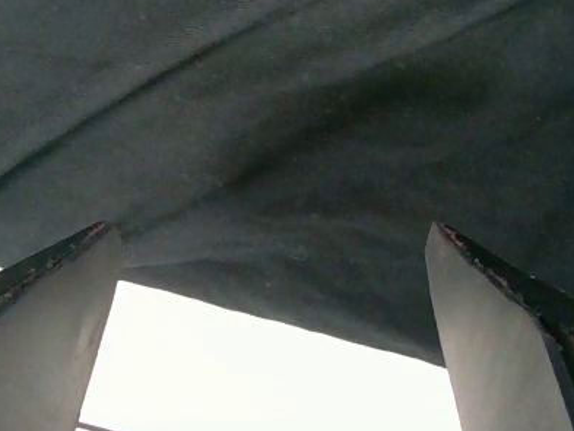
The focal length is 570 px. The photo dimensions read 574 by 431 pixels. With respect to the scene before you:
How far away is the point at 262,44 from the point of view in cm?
16.9

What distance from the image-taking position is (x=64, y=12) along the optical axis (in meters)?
0.186

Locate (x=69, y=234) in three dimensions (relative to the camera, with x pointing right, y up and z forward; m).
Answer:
(-0.094, -0.008, 0.251)

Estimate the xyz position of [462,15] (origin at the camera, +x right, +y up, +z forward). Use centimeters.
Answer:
(4.5, 5.1, 14.3)

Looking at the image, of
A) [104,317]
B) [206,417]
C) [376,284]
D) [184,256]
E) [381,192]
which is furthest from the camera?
[206,417]

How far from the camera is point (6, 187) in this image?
9.74 inches

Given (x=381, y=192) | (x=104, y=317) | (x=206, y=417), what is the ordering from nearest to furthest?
(x=104, y=317) < (x=381, y=192) < (x=206, y=417)

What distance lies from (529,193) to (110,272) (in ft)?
0.392

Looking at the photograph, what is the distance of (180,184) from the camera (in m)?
0.212

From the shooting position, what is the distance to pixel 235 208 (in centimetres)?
21.0

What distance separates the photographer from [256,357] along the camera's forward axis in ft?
0.856

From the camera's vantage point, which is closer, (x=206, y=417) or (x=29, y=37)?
(x=29, y=37)

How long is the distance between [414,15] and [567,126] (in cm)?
5.1

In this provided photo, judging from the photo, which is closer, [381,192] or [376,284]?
[381,192]

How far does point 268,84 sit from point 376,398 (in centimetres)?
14.6

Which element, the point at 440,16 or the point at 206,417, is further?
the point at 206,417

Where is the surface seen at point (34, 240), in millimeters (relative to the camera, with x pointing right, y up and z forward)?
(-115, -11, 263)

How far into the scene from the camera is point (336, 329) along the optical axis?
0.230 m

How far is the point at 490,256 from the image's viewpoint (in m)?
0.118

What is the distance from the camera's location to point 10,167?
0.778 ft

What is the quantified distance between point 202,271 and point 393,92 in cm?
11.3

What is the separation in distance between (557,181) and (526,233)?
2.0cm
